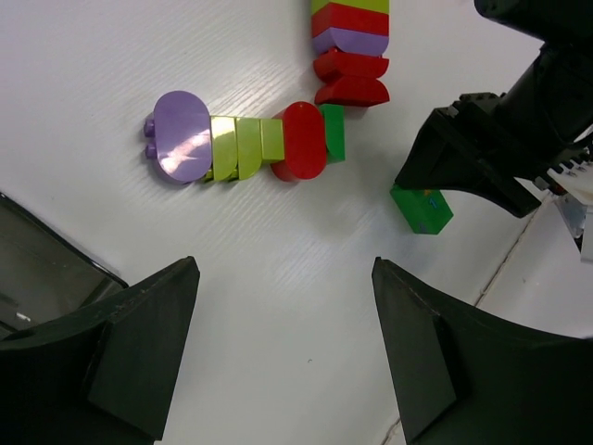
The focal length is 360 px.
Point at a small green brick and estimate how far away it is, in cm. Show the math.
Position in the image: (424, 209)
Opposite edges: (405, 216), (441, 194)
Size in the image = sqrt((441 - 405)**2 + (216 - 194)**2) = 42 px
Real size ~ 4.2 cm
Distance from the camera = focal length * real size / size in the image = 360 * 4.2 / 42 = 36.0 cm
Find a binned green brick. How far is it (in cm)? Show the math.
Position in the image: (332, 113)
Opposite edges: (331, 105), (340, 160)
Size in the image = sqrt((340 - 331)**2 + (160 - 105)**2) = 56 px
Real size ~ 4.8 cm
Distance from the camera = focal length * real size / size in the image = 360 * 4.8 / 56 = 30.9 cm
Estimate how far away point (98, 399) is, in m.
0.078
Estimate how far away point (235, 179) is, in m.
0.281
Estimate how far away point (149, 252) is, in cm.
27.3
